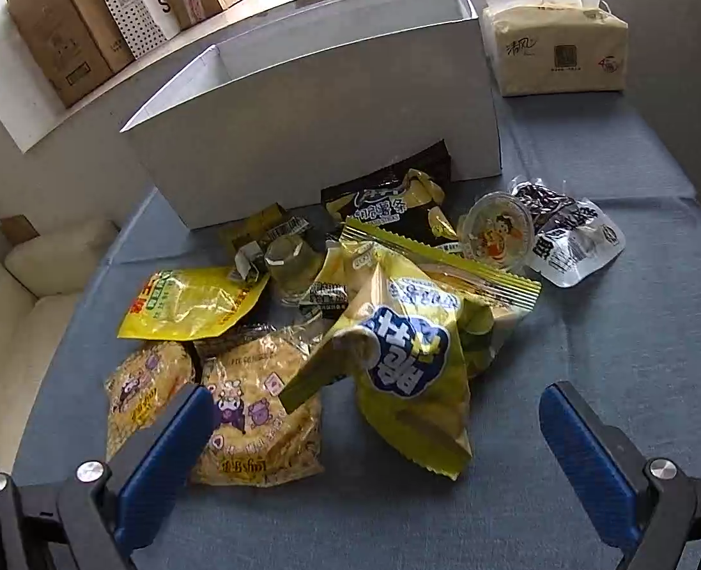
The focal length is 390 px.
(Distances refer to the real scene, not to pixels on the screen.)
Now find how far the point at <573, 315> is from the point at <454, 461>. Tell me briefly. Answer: Straight line: 0.099 metres.
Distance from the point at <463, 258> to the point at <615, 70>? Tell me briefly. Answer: Estimated: 0.281 metres.
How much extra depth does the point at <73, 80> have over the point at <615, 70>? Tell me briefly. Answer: by 0.424 metres
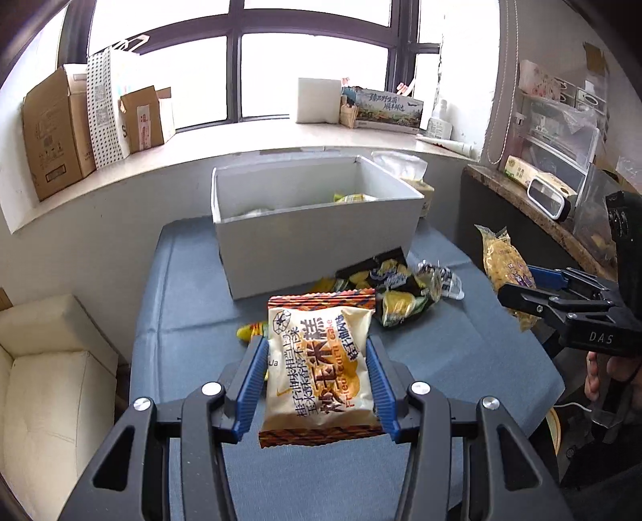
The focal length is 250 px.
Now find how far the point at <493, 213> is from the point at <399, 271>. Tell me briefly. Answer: Straight line: 0.844 metres.
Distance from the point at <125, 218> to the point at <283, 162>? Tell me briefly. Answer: Estimated: 0.375 metres.
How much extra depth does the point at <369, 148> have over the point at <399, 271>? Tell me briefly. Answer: by 0.187 metres
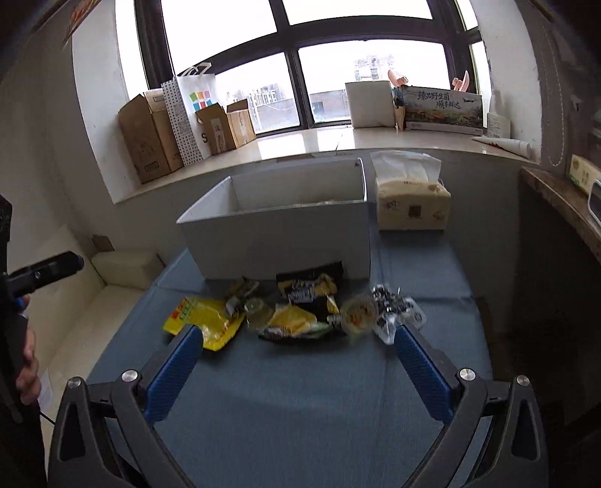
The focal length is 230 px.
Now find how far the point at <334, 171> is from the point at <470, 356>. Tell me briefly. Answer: Straight line: 0.390 metres.
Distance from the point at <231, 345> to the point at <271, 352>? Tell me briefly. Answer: Estimated: 0.056 metres.
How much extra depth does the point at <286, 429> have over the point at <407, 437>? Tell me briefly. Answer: by 0.034 metres
